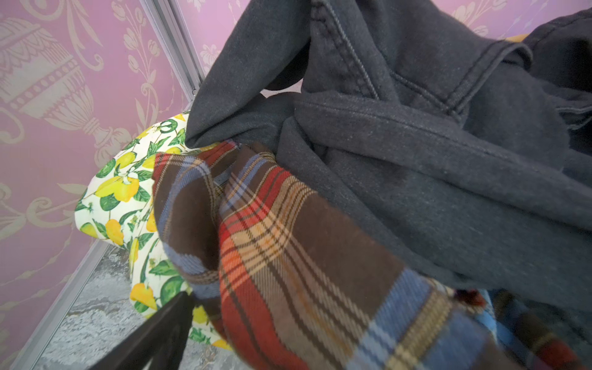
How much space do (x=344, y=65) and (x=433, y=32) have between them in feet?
0.18

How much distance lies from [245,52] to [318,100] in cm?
6.4

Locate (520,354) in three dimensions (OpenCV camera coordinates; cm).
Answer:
(10.8, 7.8, 9.9)

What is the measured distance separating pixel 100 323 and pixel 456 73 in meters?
0.32

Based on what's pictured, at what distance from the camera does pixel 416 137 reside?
10.4 centimetres

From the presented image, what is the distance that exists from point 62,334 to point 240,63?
0.26 meters

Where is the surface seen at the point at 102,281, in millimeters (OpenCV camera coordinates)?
(-186, 90, 201)

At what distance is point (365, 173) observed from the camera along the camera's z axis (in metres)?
0.12

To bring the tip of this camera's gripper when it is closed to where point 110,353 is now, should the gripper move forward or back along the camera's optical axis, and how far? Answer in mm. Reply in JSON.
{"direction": "back", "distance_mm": 33}

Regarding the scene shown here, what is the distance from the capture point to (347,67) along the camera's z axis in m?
0.12

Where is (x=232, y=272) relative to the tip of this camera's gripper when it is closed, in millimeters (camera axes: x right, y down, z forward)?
(-23, -17, -13)

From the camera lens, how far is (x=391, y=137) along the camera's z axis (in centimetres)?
11.0

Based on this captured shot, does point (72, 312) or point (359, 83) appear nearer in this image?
point (359, 83)

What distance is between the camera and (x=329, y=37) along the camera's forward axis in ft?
0.41

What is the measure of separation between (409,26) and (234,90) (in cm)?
12.8

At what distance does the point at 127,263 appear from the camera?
210 mm

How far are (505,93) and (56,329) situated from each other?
0.37 metres

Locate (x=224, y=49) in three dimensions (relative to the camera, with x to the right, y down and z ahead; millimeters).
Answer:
(-51, -91, 154)

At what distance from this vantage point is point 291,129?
162 millimetres

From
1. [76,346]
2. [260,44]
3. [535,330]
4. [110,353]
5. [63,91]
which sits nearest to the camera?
[110,353]

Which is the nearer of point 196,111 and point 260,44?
point 260,44

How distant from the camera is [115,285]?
19.9 cm

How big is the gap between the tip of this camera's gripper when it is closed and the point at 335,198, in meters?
0.05

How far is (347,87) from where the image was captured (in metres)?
0.13

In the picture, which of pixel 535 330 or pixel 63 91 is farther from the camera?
pixel 63 91

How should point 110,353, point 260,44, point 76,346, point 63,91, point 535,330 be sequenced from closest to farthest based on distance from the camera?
1. point 110,353
2. point 535,330
3. point 260,44
4. point 76,346
5. point 63,91

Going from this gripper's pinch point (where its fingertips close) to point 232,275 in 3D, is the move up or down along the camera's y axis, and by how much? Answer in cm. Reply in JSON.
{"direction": "up", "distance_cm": 1.7}
